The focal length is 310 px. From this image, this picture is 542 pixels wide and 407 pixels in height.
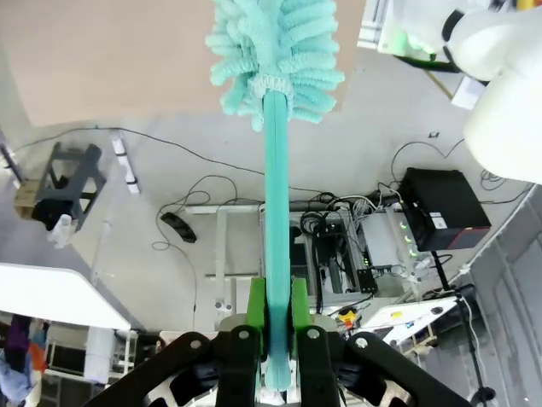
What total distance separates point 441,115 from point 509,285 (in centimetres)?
231.7

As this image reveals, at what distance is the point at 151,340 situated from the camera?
4302mm

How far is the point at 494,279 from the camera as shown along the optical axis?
9.104 feet

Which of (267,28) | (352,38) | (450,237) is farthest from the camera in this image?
(450,237)

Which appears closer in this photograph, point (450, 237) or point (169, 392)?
point (169, 392)

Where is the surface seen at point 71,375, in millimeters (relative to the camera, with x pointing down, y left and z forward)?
(3452, 4054, 4623)

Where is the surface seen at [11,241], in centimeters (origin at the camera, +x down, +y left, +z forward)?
(29.3, 206.5, 182.8)

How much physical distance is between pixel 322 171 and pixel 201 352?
5.898ft

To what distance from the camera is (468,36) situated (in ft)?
1.05

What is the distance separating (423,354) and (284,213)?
482.0cm

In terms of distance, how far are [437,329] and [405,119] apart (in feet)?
6.31

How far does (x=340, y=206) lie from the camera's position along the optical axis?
6.714 ft

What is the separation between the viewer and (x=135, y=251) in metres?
2.40

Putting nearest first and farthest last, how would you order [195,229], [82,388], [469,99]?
[469,99] → [195,229] → [82,388]

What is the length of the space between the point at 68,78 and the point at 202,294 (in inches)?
114.41

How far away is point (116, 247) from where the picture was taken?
2336 mm

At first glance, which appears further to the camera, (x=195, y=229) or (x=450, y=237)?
(x=195, y=229)

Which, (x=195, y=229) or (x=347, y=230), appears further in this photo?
(x=195, y=229)

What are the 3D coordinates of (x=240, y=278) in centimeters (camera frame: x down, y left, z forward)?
(68.2, 28.0, 275.9)

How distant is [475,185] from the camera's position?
6.777ft

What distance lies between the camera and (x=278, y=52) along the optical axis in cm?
12.2

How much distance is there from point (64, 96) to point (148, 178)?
4.610ft

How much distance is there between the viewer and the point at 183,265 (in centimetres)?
259.1
